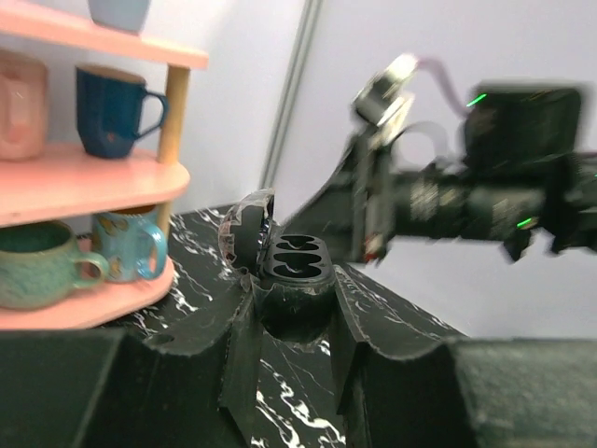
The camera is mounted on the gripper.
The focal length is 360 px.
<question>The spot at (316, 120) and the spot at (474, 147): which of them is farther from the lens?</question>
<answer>The spot at (316, 120).</answer>
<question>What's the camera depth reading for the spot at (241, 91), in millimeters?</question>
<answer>811 millimeters.</answer>
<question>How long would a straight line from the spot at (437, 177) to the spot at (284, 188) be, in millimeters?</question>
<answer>739 millimeters.</answer>
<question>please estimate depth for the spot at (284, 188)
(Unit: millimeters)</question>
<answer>993 millimeters.</answer>
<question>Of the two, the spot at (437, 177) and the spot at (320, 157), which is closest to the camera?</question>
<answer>The spot at (437, 177).</answer>
